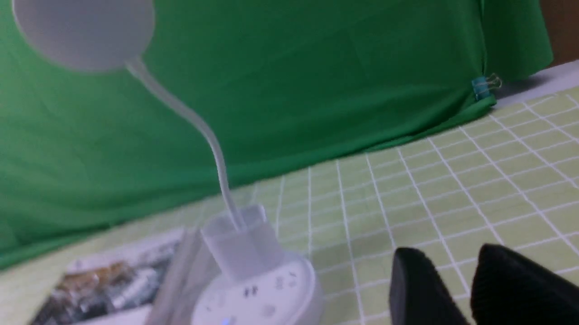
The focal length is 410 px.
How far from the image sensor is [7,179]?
763 millimetres

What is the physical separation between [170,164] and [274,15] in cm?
31.4

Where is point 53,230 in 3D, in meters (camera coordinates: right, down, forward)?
(-0.472, 0.118, 0.794)

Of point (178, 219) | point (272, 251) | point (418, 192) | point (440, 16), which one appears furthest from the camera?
point (178, 219)

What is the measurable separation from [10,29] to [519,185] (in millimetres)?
761

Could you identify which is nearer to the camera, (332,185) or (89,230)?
(332,185)

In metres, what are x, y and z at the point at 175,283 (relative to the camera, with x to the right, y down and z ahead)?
(-0.147, 0.137, 0.495)

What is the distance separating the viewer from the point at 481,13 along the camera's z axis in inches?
24.52

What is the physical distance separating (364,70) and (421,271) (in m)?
0.586

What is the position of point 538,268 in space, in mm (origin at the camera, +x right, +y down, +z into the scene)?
(55, 23, 94)

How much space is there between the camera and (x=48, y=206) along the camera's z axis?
0.780 m

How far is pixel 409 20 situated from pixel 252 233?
40.6 cm

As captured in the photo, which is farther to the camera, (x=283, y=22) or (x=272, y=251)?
(x=283, y=22)

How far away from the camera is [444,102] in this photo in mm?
659

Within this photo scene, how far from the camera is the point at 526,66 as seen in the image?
666mm

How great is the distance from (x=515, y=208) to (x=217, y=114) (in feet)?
1.510

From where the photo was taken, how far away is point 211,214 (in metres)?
0.687

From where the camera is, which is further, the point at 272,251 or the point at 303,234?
the point at 303,234

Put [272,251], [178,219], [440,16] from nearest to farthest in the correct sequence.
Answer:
[272,251] < [440,16] < [178,219]

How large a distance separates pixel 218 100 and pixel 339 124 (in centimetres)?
20.3

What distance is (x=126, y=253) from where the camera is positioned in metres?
0.577

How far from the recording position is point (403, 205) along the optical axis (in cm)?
51.4

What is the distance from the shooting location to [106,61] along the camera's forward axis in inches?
11.03
